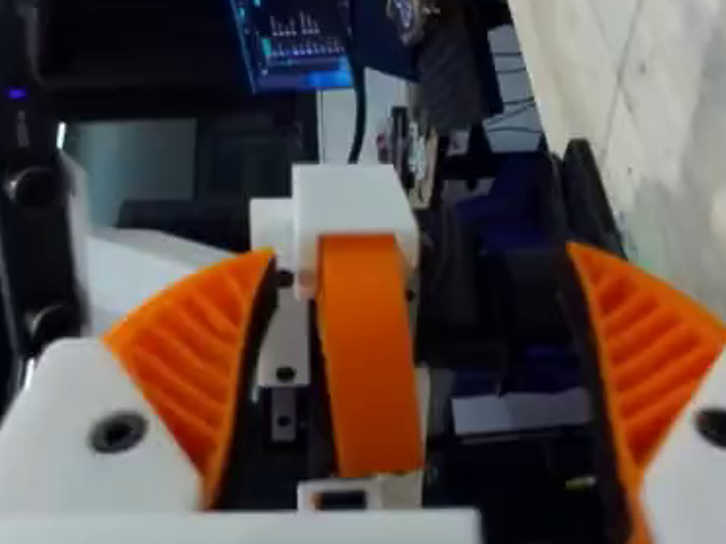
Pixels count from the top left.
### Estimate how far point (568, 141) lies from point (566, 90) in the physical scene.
2.3in

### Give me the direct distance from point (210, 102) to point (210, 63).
9.7in

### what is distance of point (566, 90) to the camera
20.7in

